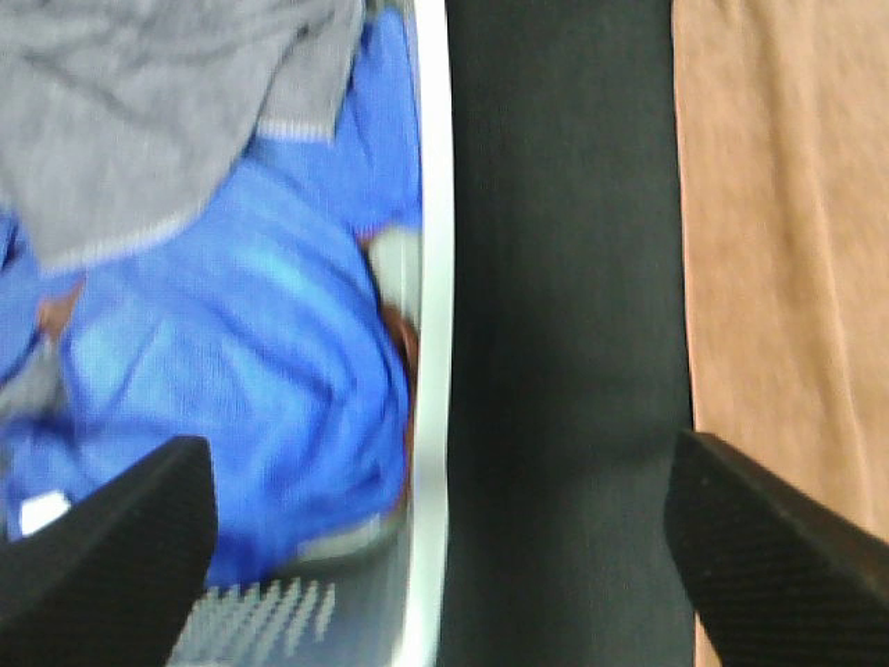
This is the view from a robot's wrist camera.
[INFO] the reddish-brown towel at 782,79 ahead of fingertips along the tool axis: 331 millimeters
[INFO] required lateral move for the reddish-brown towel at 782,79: right
